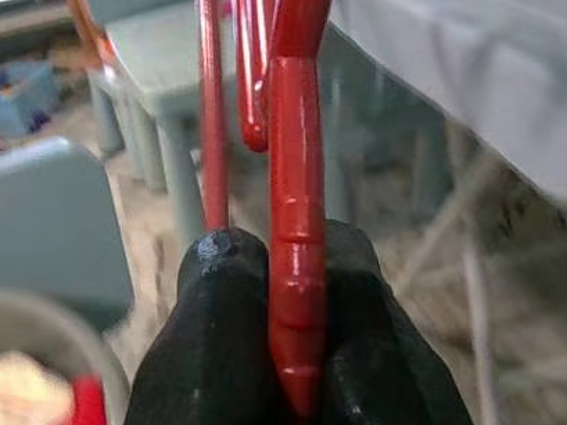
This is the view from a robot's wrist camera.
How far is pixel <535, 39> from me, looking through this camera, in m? 0.228 m
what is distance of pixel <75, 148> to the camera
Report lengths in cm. 45.6 cm
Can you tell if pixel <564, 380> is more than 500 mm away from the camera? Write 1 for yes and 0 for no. 1
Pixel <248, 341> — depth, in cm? 6.2 cm
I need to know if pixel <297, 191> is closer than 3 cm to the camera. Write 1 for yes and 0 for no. 0
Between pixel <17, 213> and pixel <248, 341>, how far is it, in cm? 43.6 cm
